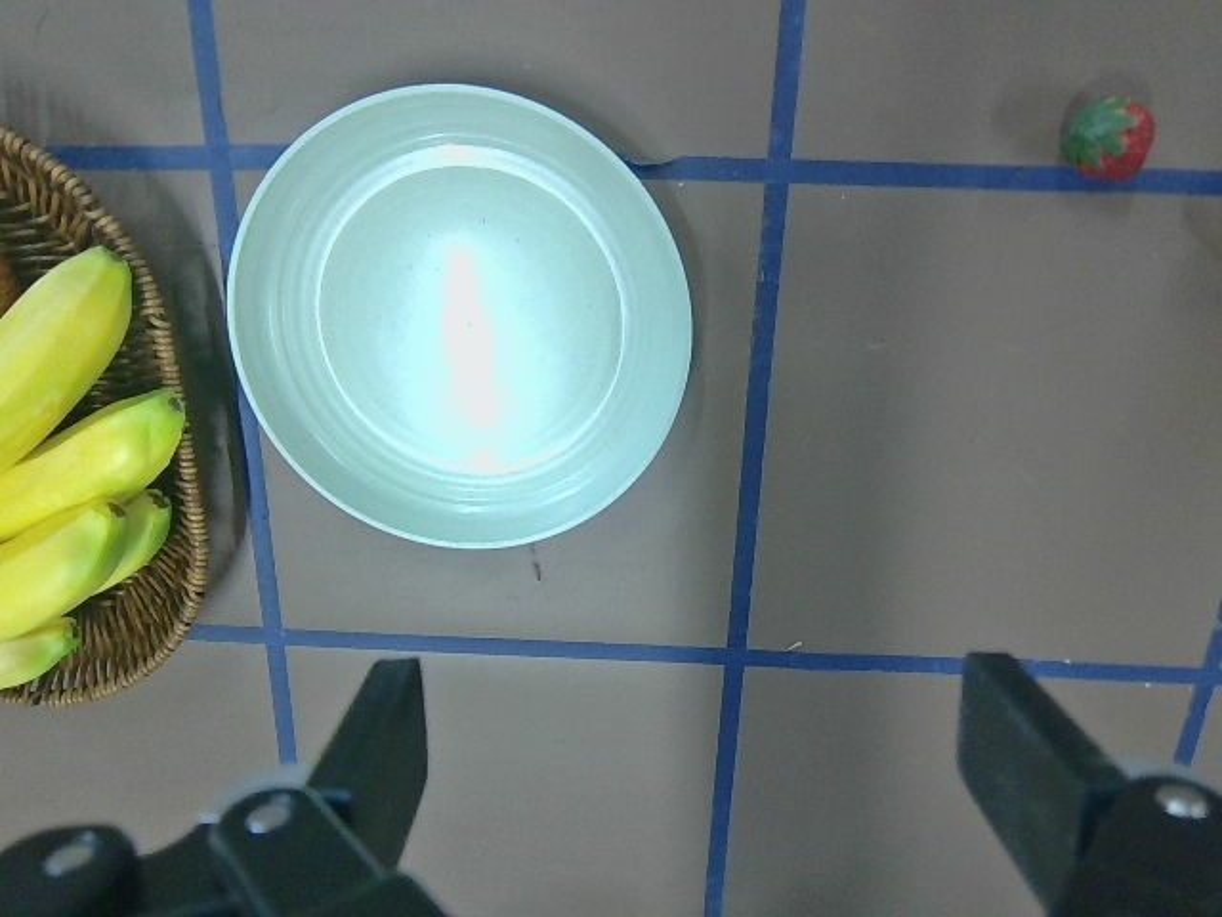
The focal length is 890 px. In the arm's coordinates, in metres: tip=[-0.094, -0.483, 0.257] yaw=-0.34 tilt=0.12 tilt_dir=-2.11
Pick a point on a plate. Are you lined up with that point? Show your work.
Plate: at (461, 304)
Spot straight below the gripper: (677, 369)
Error right in the image ~ -0.094 m
Error up in the image ~ 0.027 m
Image right, in the arm's axes = (cos(yaw), sin(yaw)) = (cos(-0.34), sin(-0.34)) = (0.943, -0.333)
Image up, in the arm's axes = (-sin(yaw), cos(yaw)) = (0.333, 0.943)
Move = error right * image right + error up * image up = -0.094 * (0.943, -0.333) + 0.027 * (0.333, 0.943) = (-0.080, 0.057) m
Target = tip + move = (-0.094, -0.483) + (-0.080, 0.057) = (-0.174, -0.426) m
Distance to move = sqrt((-0.080)**2 + 0.057**2) = 0.098 m
Lined up (within 0.02 m)? 0.098 >= 0.02, so no
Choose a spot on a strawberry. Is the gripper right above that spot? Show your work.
Strawberry: at (1110, 134)
Spot straight below the gripper: (677, 369)
Error right in the image ~ 0.164 m
Error up in the image ~ 0.091 m
Image right, in the arm's axes = (cos(yaw), sin(yaw)) = (cos(-0.34), sin(-0.34)) = (0.943, -0.333)
Image up, in the arm's axes = (-sin(yaw), cos(yaw)) = (0.333, 0.943)
Move = error right * image right + error up * image up = 0.164 * (0.943, -0.333) + 0.091 * (0.333, 0.943) = (0.185, 0.031) m
Target = tip + move = (-0.094, -0.483) + (0.185, 0.031) = (0.091, -0.452) m
Distance to move = sqrt(0.185**2 + 0.031**2) = 0.188 m
Lined up (within 0.02 m)? 0.188 >= 0.02, so no
